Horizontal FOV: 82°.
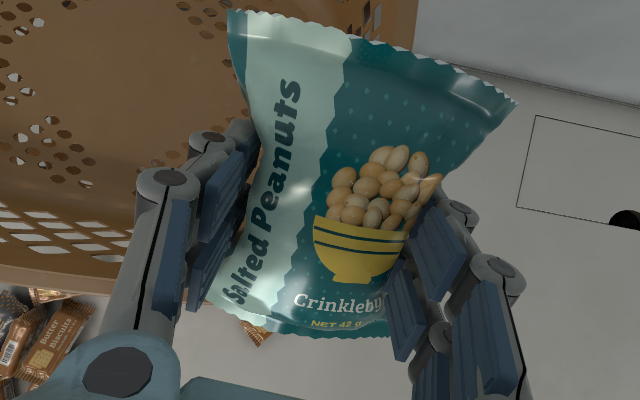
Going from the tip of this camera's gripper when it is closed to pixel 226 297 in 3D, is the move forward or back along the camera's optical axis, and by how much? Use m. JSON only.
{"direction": "forward", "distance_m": 0.026}

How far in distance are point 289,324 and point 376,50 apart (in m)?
0.126

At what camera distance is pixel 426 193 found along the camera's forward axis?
5.08 inches

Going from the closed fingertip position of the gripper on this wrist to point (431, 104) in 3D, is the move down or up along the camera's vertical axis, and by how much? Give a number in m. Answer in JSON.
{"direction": "up", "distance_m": 0.038}

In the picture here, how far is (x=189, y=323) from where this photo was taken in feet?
1.857

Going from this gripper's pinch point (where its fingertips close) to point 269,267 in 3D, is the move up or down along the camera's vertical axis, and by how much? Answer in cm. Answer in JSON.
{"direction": "down", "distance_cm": 2.0}

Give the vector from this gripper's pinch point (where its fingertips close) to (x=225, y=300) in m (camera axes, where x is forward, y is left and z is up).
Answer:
(0.027, 0.046, -0.042)

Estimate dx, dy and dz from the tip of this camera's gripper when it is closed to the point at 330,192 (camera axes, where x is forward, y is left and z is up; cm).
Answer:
(-2.5, -0.3, 0.9)

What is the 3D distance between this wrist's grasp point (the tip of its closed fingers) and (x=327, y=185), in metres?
0.028

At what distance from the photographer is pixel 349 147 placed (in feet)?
0.388

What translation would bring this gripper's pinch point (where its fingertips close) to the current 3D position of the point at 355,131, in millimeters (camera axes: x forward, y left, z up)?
(-31, -10, 28)

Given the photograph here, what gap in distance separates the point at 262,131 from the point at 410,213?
0.059 metres

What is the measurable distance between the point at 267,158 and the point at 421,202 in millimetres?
56

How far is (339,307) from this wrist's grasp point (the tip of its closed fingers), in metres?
0.039

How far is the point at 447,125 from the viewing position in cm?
12.6

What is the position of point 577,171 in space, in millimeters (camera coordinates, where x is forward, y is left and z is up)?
(602, -422, 47)

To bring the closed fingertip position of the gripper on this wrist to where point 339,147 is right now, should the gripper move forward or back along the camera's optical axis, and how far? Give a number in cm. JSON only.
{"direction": "back", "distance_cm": 3.0}

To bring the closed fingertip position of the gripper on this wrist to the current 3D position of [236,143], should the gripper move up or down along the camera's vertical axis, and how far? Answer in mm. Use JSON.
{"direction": "up", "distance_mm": 26}

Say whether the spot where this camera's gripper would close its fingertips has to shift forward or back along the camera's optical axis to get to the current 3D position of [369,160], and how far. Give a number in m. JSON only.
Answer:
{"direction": "back", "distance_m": 0.029}

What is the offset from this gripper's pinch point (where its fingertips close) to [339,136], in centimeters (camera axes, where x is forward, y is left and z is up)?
(-3.1, -0.5, 2.6)
